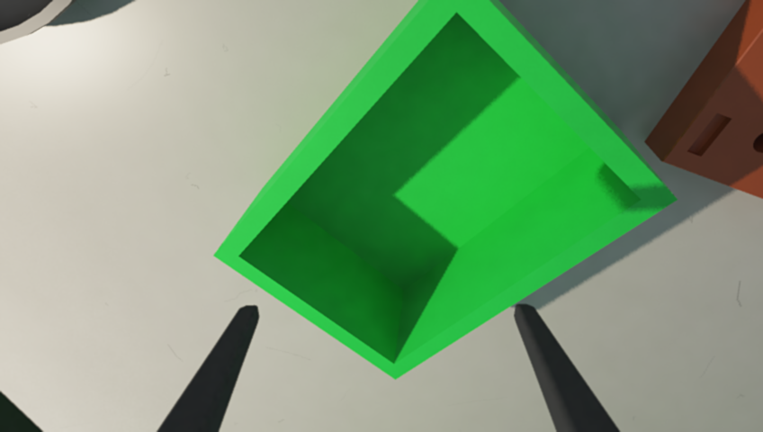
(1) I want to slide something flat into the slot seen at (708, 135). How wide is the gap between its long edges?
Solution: 0.7 cm
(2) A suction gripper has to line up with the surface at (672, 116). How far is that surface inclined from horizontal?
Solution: 90°
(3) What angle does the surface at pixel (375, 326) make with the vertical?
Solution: 0°
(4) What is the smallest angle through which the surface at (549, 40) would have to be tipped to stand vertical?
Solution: 90°
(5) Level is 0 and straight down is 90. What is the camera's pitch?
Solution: 57°
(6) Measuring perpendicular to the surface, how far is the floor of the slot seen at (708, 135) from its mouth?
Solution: 0.4 cm
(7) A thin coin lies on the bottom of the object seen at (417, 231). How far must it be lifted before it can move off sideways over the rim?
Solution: 5.3 cm
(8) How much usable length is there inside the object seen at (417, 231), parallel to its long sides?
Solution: 13.1 cm
